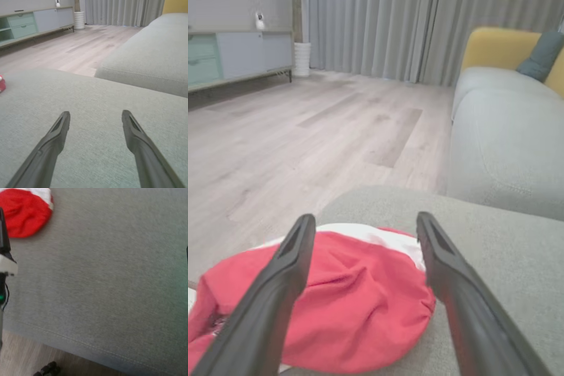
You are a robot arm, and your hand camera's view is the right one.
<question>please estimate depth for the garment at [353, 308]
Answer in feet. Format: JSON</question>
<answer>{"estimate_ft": 0.6}</answer>
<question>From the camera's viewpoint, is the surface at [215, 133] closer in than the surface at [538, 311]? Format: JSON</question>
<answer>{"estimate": false}</answer>
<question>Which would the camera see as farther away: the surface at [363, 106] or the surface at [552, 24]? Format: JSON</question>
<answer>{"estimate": "surface at [552, 24]"}</answer>
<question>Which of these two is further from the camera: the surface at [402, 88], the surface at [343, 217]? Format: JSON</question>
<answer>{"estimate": "surface at [402, 88]"}</answer>
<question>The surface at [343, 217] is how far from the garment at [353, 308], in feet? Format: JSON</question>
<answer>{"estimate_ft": 0.6}</answer>
